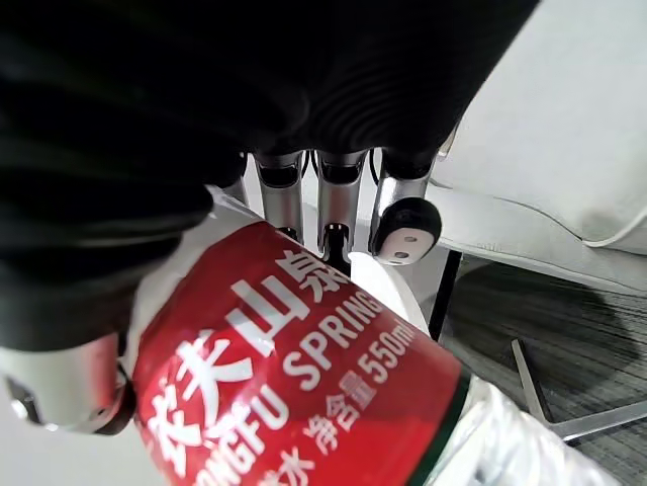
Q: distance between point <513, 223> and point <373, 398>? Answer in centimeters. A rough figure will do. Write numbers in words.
forty-one centimetres
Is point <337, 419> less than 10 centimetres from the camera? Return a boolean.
true
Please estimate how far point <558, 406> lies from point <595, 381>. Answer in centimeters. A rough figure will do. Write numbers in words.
eleven centimetres
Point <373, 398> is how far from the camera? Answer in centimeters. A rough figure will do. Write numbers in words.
six centimetres
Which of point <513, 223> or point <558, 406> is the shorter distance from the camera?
point <513, 223>
